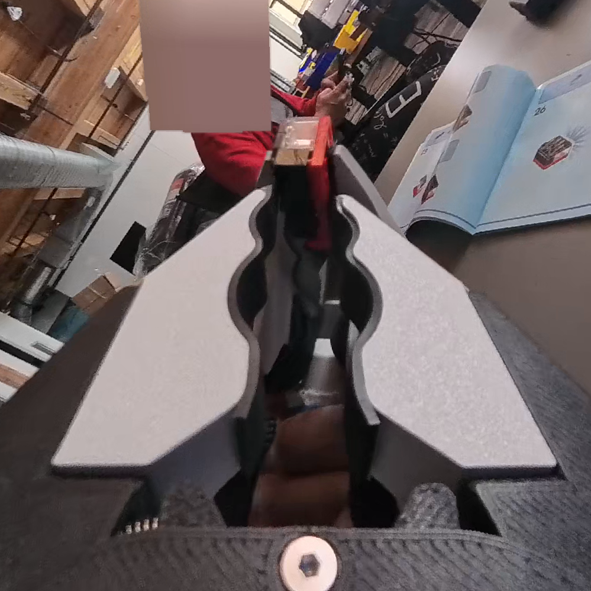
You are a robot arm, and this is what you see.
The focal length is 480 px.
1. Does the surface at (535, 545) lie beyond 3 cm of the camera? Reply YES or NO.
YES
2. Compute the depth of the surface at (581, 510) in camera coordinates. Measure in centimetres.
6.3 cm
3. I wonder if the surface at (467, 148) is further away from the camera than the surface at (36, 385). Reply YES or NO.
YES
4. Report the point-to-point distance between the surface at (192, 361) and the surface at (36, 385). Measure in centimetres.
2.4 cm
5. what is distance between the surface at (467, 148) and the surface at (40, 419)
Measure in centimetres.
31.6 cm
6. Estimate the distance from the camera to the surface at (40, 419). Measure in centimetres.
7.3 cm
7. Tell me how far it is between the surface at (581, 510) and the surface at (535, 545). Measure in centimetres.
0.9 cm
